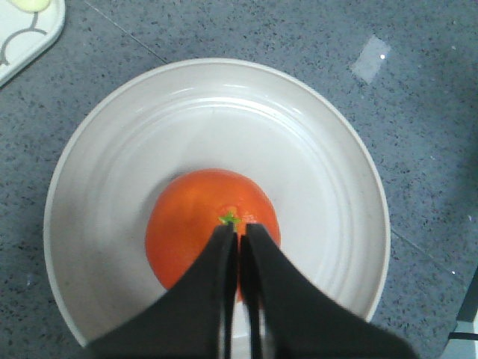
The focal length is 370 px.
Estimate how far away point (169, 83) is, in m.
0.227
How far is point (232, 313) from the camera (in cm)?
9.7
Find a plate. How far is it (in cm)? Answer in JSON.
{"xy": [243, 117], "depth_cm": 25.3}
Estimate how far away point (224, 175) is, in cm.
19.1
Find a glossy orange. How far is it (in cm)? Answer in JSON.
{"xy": [203, 200], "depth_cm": 17.6}
